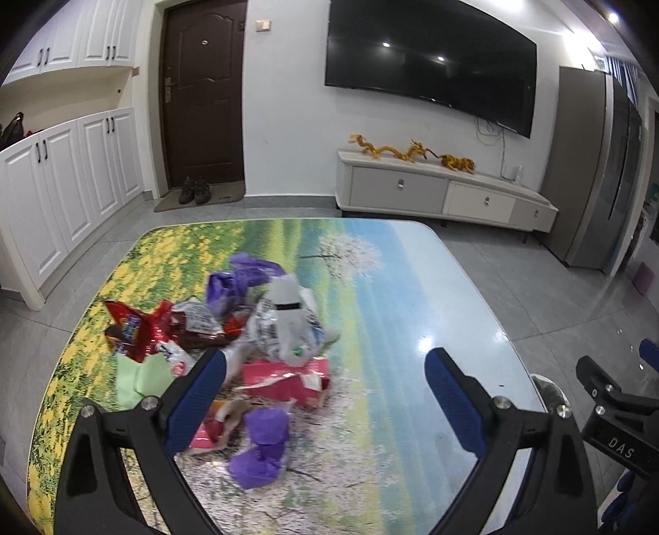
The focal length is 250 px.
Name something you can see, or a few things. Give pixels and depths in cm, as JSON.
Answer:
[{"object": "landscape-print table", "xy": [404, 313], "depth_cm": 28.6}, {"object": "dark door", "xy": [201, 95], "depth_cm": 155.1}, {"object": "pink carton", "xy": [288, 377], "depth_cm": 17.4}, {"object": "white plastic bag", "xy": [288, 325], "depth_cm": 18.4}]

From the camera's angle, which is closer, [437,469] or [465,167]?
[437,469]

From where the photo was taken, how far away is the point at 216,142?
183.8 cm

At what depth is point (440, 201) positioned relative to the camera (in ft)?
4.470

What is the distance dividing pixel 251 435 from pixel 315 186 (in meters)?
1.604

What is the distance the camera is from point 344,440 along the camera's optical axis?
0.170 m

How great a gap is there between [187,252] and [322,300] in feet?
0.782

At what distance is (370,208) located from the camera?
4.525 feet

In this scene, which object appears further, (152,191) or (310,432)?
(152,191)

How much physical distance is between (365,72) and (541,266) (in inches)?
67.47

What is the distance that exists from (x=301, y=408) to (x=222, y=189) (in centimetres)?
211.9

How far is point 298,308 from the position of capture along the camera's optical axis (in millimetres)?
178

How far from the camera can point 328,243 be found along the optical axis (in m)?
0.399

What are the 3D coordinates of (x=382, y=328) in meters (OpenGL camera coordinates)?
(0.060, -0.055, -0.267)

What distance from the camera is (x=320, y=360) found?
194mm

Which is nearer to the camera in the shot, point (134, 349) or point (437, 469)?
point (437, 469)

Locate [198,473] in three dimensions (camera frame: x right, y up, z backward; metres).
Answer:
(-0.099, -0.151, -0.133)

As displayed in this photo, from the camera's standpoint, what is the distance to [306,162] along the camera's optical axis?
147.9 centimetres
